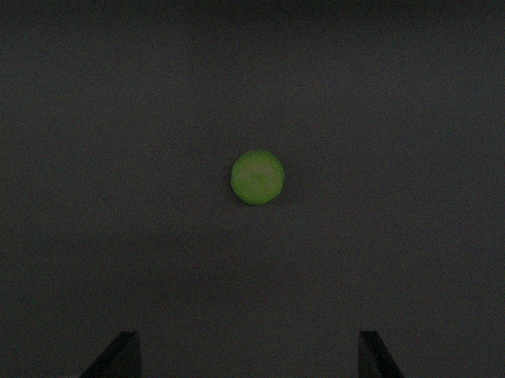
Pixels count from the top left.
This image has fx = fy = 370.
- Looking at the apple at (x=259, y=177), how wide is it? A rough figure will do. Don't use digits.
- Eight centimetres
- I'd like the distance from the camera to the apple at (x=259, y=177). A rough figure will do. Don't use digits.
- Fifty-one centimetres
